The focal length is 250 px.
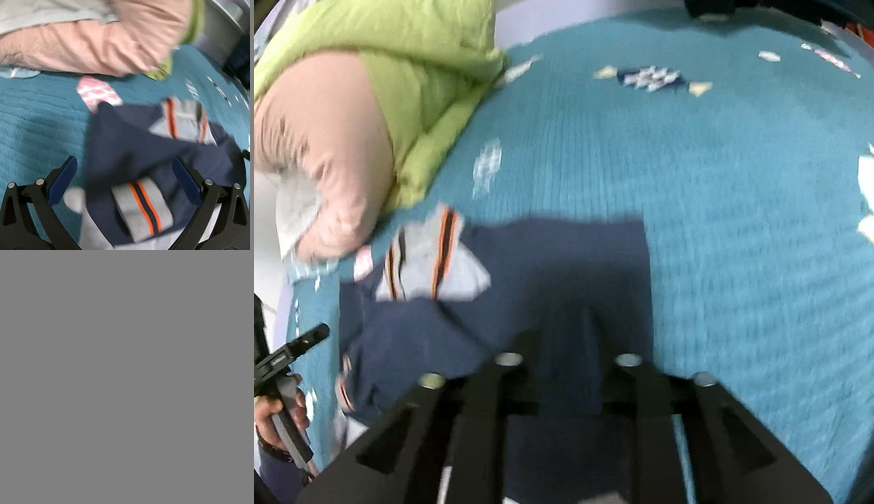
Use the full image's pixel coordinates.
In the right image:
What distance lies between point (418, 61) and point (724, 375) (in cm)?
49.0

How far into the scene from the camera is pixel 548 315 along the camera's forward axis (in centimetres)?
17.6

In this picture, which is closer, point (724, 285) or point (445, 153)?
point (724, 285)

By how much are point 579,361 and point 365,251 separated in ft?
1.319

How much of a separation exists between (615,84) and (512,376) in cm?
36.3

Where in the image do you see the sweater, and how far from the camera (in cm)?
[556,270], 19.2 cm

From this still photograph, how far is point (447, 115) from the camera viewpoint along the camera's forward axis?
1.145 feet

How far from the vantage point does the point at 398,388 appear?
0.603 ft

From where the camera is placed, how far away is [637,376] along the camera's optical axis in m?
0.069

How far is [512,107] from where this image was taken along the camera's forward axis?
0.358 meters

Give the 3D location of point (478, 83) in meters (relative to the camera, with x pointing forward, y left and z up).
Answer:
(0.381, 0.164, 0.320)

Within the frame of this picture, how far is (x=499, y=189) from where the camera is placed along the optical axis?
266 mm

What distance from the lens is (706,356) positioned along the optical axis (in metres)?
0.130

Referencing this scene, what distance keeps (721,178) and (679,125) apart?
0.271 ft

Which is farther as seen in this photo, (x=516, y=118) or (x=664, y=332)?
(x=516, y=118)

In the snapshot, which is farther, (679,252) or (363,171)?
(363,171)

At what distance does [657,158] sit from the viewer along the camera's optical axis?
210mm

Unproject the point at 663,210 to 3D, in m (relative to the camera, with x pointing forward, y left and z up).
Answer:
(0.185, -0.077, 0.032)
